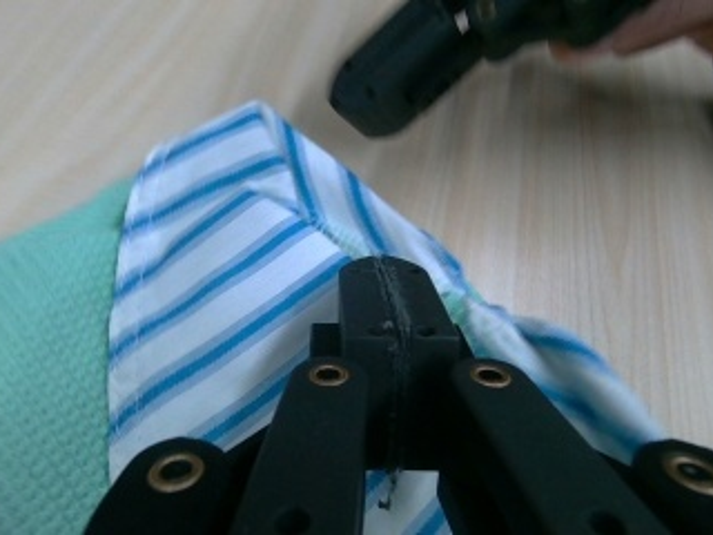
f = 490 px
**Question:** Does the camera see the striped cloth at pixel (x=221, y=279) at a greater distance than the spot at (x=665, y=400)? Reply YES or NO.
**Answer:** NO

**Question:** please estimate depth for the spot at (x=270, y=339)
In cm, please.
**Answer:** 12.6 cm

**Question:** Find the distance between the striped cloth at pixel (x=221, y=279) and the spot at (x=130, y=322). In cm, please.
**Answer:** 2.7 cm

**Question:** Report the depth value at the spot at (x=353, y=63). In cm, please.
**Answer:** 14.5 cm

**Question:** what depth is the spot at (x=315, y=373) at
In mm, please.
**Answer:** 72 mm

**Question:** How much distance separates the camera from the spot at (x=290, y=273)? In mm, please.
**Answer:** 138 mm

